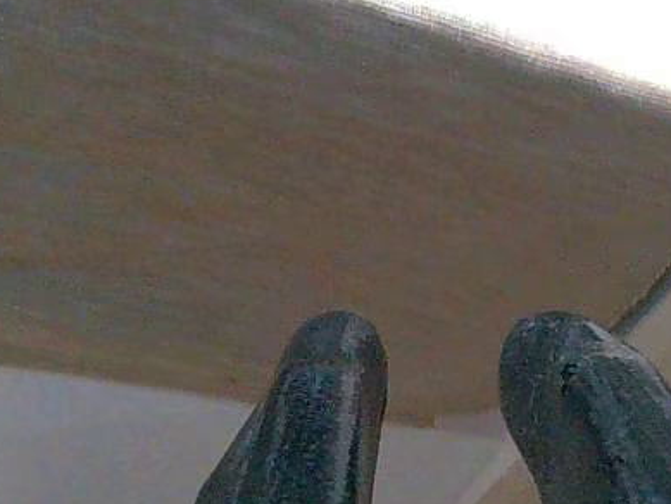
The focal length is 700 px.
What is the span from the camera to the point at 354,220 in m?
0.230

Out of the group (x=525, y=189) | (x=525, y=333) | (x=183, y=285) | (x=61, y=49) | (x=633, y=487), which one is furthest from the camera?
(x=183, y=285)

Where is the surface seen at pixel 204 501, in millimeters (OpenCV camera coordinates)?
(-12, 23, 64)

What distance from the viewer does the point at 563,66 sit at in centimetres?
20.0

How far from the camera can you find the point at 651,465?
6.0 cm

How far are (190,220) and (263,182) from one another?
0.030m

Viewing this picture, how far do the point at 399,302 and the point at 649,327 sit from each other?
0.114 m

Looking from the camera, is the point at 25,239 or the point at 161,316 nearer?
the point at 25,239

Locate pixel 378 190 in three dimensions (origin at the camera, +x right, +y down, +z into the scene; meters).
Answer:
(0.014, -0.019, 0.222)

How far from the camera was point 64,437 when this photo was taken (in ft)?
1.157

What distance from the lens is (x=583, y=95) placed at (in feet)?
0.664

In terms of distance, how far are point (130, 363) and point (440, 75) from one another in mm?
187

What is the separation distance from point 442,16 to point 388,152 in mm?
42

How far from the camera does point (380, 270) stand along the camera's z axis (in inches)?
9.71

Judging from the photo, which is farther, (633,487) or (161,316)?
(161,316)

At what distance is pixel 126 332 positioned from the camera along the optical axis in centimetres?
28.4

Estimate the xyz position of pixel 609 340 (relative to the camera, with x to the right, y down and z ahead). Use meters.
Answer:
(0.033, 0.011, 0.080)

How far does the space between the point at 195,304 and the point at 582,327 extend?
201 mm

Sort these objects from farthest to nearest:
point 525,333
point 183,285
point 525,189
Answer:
point 183,285 > point 525,189 > point 525,333

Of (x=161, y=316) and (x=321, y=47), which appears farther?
(x=161, y=316)

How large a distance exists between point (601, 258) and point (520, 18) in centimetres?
8.9

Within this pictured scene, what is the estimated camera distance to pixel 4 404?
0.331 m

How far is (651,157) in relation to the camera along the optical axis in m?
0.216
